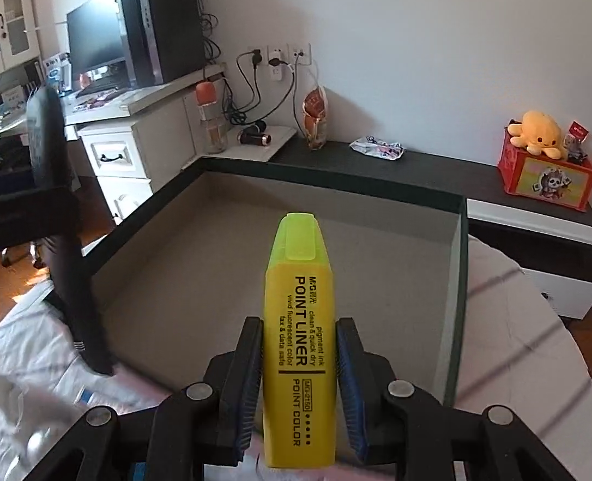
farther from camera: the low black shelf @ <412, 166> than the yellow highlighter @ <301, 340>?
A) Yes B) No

A

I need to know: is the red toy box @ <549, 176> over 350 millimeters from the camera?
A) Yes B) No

A

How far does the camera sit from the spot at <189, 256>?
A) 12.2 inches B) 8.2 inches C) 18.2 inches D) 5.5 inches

A

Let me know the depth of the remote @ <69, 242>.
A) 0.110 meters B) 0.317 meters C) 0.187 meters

A

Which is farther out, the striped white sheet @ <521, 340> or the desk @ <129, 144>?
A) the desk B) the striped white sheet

A

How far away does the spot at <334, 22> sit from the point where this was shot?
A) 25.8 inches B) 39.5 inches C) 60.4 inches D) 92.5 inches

B

